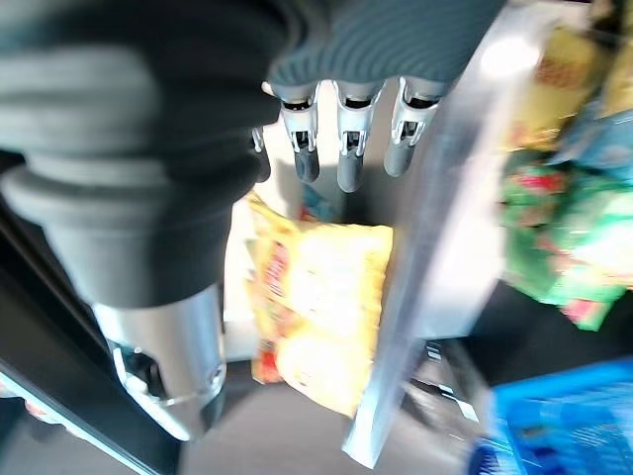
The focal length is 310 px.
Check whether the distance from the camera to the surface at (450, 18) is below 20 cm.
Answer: Yes.
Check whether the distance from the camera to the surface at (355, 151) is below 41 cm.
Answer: Yes.
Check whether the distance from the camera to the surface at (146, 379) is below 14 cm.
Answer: Yes.
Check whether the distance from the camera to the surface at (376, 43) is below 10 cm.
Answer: Yes.
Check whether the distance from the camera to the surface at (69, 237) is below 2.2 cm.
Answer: No.
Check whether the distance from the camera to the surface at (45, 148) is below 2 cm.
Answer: No.
